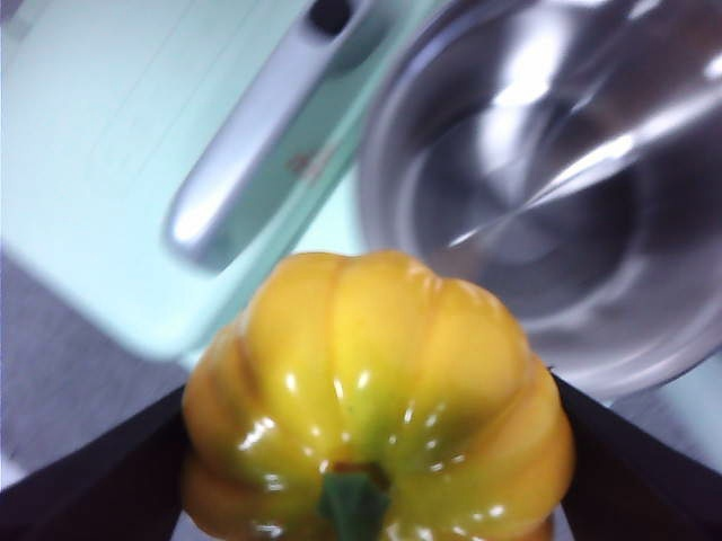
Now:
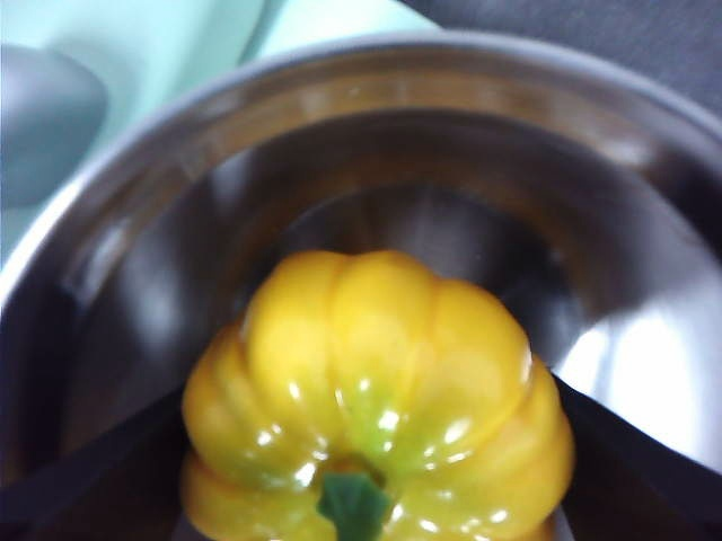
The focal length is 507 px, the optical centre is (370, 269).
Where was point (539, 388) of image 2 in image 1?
on the gripper
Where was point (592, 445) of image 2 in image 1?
on the gripper
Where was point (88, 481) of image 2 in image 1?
on the gripper
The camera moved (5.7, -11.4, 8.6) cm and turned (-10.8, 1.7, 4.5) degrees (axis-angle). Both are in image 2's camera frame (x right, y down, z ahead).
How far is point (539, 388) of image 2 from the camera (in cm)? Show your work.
In image 1: it moves with the camera, so can't triangulate
Depth by eye: about 8.8 cm
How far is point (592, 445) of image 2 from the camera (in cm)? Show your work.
In image 1: it moves with the camera, so can't triangulate
Depth by eye: about 9.2 cm
